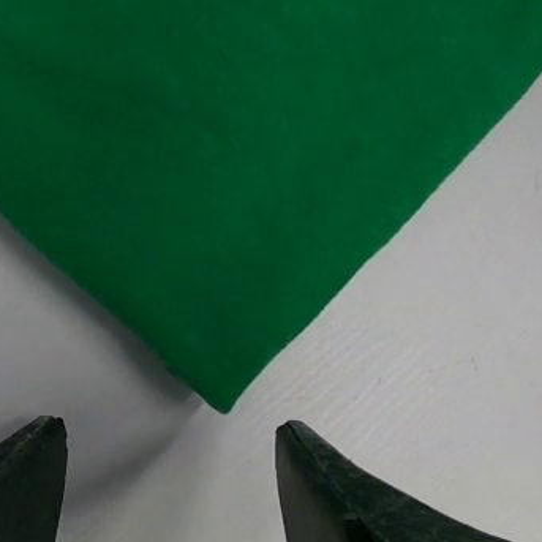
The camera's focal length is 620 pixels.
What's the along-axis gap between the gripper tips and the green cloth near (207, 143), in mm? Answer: Approx. 48 mm.
